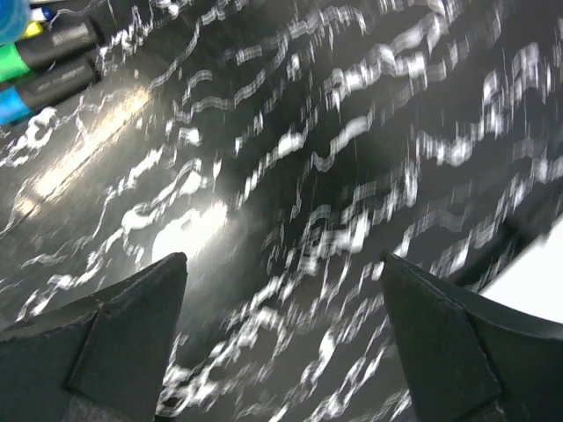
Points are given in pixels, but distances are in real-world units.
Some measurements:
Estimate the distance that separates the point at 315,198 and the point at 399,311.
262 mm.
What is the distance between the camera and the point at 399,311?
123 mm.
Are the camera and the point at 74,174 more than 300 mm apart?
Yes.
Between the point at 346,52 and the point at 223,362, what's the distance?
370 mm.
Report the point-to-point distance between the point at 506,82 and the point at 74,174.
477 mm.
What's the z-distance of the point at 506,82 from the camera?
378 mm.
